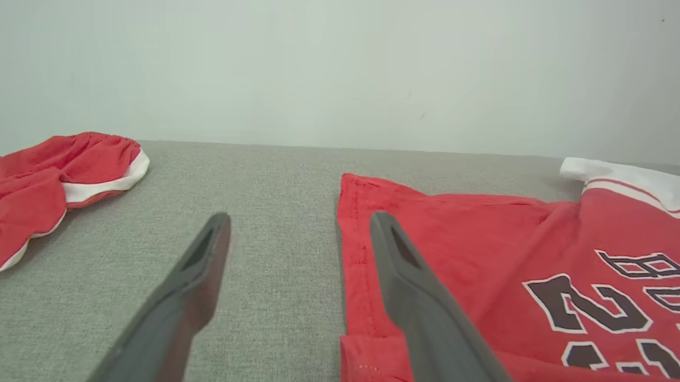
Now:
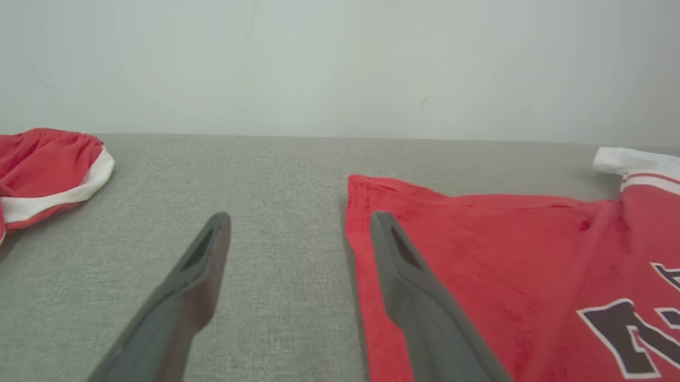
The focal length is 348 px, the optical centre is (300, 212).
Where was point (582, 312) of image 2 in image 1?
[526, 283]
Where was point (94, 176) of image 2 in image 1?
[134, 171]
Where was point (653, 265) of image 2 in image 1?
[597, 252]
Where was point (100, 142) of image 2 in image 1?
[138, 144]
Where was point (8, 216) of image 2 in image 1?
[68, 197]
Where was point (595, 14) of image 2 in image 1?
[576, 41]
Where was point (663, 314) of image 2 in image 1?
[598, 288]
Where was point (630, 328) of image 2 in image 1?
[564, 295]
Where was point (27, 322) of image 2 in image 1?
[86, 274]
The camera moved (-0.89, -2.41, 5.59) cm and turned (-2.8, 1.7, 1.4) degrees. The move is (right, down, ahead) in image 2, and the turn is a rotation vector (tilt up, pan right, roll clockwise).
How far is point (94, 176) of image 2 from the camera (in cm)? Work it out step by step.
Same point in image 1: (134, 171)
Lens distortion: small
With the camera's turn undone = (134, 171) rotated by (2.8, -1.7, -1.4) degrees = (119, 157)
Disparity in x = 119 - 94 = 25 px
Pixels from centre = 119 - 300 = -181 px
Depth = (focal length * move right - pixels from centre * move ahead) / disparity = (348 * (-0.89) - (-181) * 5.59) / 25 = (-309.72 - (-1011.79)) / 25 = 702.07 / 25 = 28.1 cm
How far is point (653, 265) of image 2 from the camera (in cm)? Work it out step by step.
Same point in image 1: (597, 252)
Lens distortion: too large to triangulate
Estimated depth ≈ 23.0 cm
